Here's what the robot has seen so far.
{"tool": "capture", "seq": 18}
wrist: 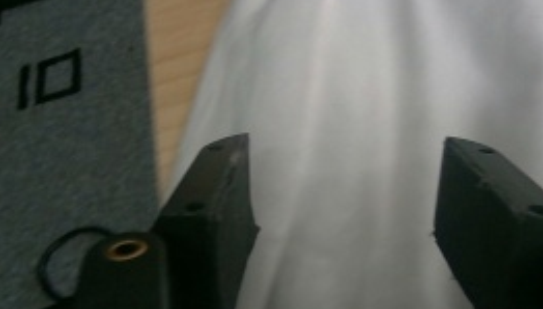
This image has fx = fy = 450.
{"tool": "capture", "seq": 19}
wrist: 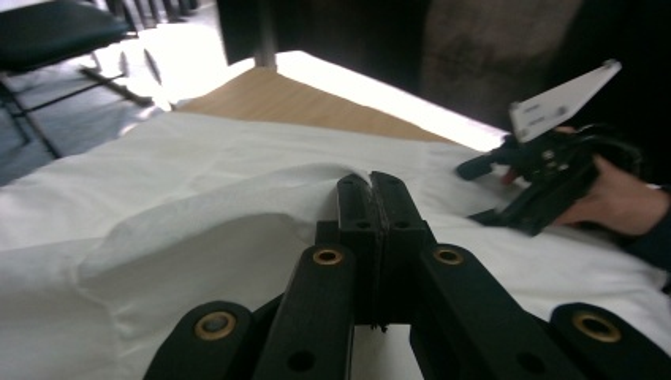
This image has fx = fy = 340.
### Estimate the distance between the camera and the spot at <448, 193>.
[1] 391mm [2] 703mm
[1] 391mm

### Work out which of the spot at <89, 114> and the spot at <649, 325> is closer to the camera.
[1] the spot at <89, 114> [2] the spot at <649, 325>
[2] the spot at <649, 325>

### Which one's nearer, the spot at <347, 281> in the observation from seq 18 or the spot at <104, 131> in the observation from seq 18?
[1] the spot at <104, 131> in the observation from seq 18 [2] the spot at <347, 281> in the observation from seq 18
[2] the spot at <347, 281> in the observation from seq 18

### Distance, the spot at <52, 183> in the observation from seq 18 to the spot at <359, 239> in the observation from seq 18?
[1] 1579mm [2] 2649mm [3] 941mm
[3] 941mm

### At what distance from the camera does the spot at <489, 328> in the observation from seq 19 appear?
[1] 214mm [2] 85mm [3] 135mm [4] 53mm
[4] 53mm

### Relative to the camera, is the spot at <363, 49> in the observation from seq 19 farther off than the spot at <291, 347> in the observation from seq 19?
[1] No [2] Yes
[2] Yes

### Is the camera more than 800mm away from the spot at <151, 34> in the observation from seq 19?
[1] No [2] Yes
[2] Yes

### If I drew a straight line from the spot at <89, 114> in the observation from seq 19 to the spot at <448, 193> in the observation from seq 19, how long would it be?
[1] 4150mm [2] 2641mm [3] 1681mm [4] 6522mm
[3] 1681mm

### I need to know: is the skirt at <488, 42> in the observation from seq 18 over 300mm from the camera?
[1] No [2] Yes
[1] No

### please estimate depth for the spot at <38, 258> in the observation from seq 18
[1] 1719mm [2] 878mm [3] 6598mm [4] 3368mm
[2] 878mm

